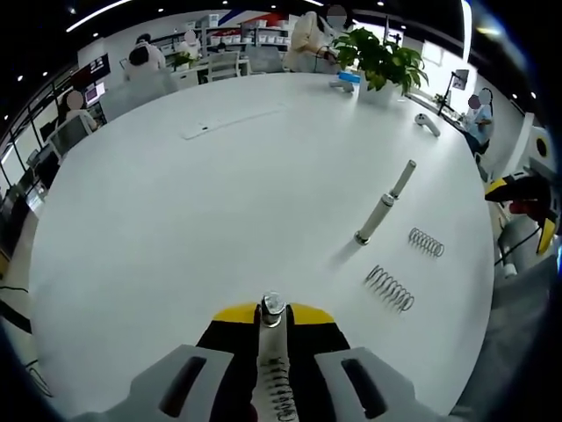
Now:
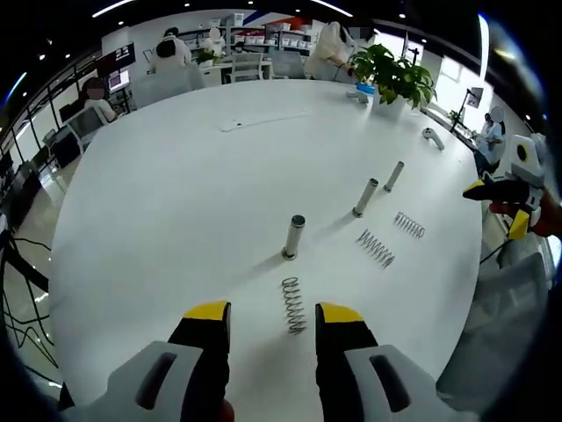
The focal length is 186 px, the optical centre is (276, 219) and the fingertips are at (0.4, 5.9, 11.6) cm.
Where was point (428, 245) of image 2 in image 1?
[448, 265]
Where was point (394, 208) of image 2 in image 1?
[406, 224]
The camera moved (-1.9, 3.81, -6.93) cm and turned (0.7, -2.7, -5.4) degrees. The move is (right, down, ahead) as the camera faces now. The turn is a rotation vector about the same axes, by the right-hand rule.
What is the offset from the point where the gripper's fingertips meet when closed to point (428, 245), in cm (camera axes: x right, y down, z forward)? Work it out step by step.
Match in image 1: (448, 265)
Lens distortion: too large to triangulate
Depth: about 21.0 cm
Right of the camera: about 23.3 cm
Down from the camera: about 4.0 cm
From the fingertips = (right, down, depth) - fingertips = (23.3, 4.0, 21.0) - (0.4, 5.9, 11.6) = (22.9, -1.9, 9.4) cm
Would closing now pinch that exact spot? no
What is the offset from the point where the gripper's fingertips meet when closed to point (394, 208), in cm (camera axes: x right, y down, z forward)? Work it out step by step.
Match in image 1: (406, 224)
Lens distortion: too large to triangulate
Depth: about 25.2 cm
Right of the camera: about 18.9 cm
Down from the camera: about -1.7 cm
From the fingertips = (right, down, depth) - fingertips = (18.9, -1.7, 25.2) - (0.4, 5.9, 11.6) = (18.5, -7.6, 13.6) cm
Would closing now pinch that exact spot? no
